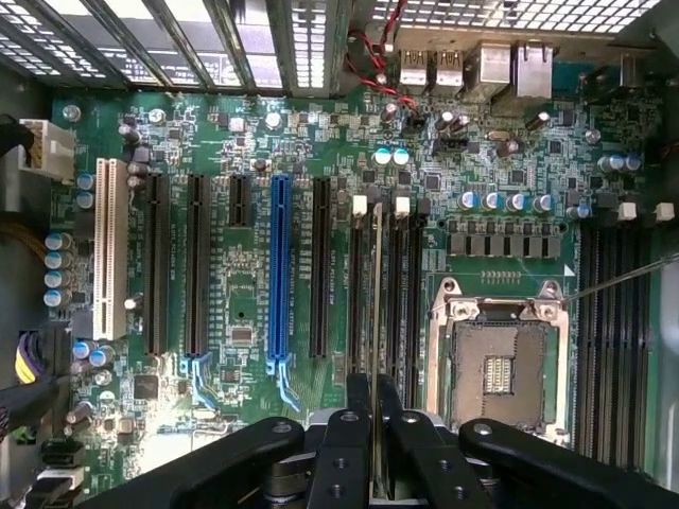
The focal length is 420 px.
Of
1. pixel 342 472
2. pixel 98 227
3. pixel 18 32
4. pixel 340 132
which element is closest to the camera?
pixel 342 472

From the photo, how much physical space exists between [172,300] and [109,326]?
30 mm

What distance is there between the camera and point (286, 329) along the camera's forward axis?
0.212 metres

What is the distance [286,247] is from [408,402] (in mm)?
101

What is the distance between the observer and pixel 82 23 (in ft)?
0.494

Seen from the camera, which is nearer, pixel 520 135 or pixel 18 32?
pixel 18 32

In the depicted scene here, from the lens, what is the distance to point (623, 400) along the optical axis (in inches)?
8.81

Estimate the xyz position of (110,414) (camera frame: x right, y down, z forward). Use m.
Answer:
(-0.116, 0.079, 0.210)

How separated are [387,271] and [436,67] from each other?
0.104 metres

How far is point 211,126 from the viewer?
21.2cm

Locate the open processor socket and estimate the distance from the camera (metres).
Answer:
[500,372], 0.221 metres

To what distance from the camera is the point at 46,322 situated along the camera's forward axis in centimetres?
20.7

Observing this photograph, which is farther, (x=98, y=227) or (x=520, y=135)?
(x=520, y=135)

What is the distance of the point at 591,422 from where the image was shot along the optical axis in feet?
0.738

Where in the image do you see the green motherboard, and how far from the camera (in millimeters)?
[233,308], 214 millimeters

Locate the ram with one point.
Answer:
[377,317]

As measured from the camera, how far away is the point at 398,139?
218 mm

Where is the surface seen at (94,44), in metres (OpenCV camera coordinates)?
(-0.098, -0.086, 0.166)

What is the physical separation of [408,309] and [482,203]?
0.221 feet

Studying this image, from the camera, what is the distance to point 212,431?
0.698 ft
